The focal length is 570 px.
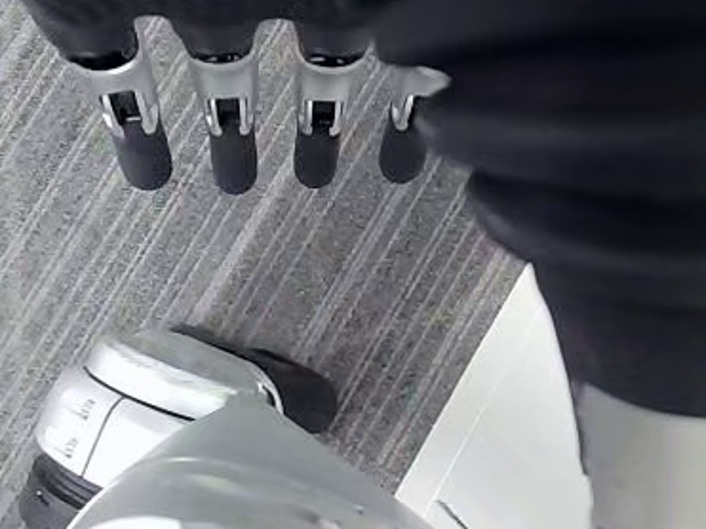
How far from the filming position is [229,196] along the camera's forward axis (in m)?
0.54

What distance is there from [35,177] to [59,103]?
0.07 m

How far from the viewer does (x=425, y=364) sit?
0.56m

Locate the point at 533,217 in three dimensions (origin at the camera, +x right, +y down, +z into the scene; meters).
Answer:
(0.021, -0.006, 0.069)

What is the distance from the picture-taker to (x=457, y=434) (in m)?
0.52

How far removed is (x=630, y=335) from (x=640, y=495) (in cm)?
4.1

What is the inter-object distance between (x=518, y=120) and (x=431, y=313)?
1.630 ft

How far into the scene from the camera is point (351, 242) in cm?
54.7

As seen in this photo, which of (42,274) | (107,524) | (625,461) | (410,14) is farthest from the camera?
(42,274)

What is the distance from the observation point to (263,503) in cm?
13.3

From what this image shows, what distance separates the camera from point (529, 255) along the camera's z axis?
73mm

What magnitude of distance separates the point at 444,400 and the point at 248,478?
17.10 inches

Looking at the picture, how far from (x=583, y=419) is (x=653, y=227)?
0.05 metres

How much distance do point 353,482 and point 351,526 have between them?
0.097 feet

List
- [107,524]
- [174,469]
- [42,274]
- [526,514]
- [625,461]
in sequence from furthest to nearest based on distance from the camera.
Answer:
[42,274]
[526,514]
[174,469]
[107,524]
[625,461]

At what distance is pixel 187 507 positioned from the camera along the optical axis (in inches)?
4.99

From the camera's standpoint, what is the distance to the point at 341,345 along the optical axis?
1.797 feet

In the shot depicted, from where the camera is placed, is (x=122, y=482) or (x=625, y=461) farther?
(x=122, y=482)

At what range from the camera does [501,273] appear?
1.836ft

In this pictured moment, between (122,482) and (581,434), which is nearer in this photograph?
(581,434)

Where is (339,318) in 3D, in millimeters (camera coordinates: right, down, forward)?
(-12, 50, 547)

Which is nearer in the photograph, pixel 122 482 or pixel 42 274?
pixel 122 482

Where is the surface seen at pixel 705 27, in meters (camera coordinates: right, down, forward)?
(0.030, -0.021, 0.051)
